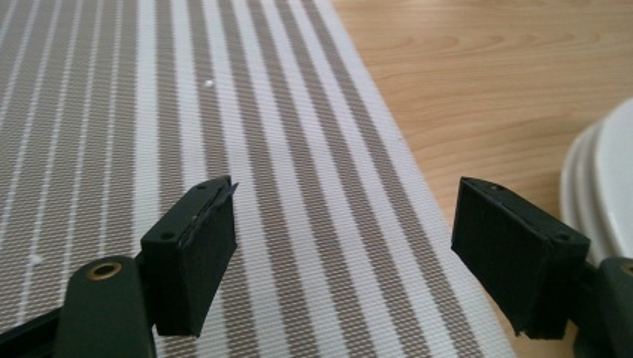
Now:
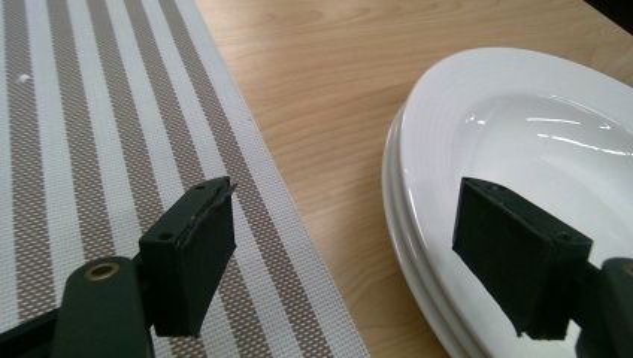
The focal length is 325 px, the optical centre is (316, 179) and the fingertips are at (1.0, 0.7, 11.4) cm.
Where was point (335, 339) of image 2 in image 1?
out of view
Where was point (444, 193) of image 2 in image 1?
out of view
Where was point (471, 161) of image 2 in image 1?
out of view
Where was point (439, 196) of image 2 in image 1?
out of view
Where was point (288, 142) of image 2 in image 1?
[438, 166]
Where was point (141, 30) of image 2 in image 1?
[295, 41]
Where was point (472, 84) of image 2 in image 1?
out of view
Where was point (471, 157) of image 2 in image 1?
out of view
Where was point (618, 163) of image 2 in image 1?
out of view
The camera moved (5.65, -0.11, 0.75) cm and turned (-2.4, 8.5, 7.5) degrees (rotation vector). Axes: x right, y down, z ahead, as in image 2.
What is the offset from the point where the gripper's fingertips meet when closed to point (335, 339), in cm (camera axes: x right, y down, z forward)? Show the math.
Match in image 1: out of view, so can't triangulate
Depth by eye ≈ 13.7 cm
Right of the camera = (x - centre x) · depth / focal length = (335 - 316) · 13.7 / 325 = 0.8 cm
Down from the camera = (y - centre y) · depth / focal length = (339 - 179) · 13.7 / 325 = 6.7 cm
From the fingertips = (right, down, depth) - fingertips = (0.8, 6.7, 13.7) - (1.0, 0.7, 11.4) = (-0.2, 6.0, 2.3) cm
Between the fingers? no
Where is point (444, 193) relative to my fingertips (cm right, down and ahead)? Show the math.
Match in image 1: out of view, so can't triangulate
Depth by eye ≈ 13.1 cm
Right of the camera = (x - centre x) · depth / focal length = (444 - 316) · 13.1 / 325 = 5.2 cm
Down from the camera = (y - centre y) · depth / focal length = (193 - 179) · 13.1 / 325 = 0.6 cm
From the fingertips = (right, down, depth) - fingertips = (5.2, 0.6, 13.1) - (1.0, 0.7, 11.4) = (4.2, -0.1, 1.7) cm
Between the fingers? no
